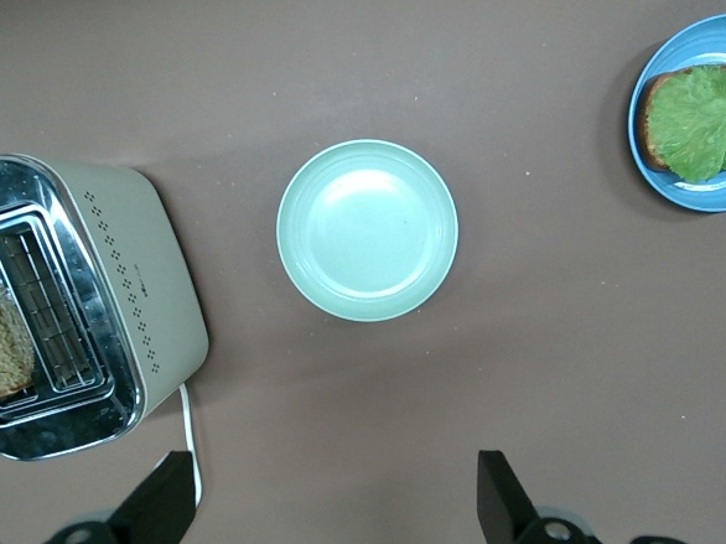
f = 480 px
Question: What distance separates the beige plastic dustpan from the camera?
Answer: beige plastic dustpan not found

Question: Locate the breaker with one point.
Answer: no breaker visible

Question: What is the depth value of the point at 498,78?
Answer: about 521 millimetres

Question: Give me the depth of the point at 249,343.
Answer: about 575 millimetres

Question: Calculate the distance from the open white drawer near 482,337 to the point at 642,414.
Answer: not in frame

Question: If you measured straight from the point at 398,367 to the mint-green plate near 367,229 with a ruler, what would you get?
Answer: about 169 millimetres

Question: Pick the farther one: the green lettuce leaf or the point at 695,321.
Answer: the point at 695,321

Question: Point to a toaster.
Answer: 129,275

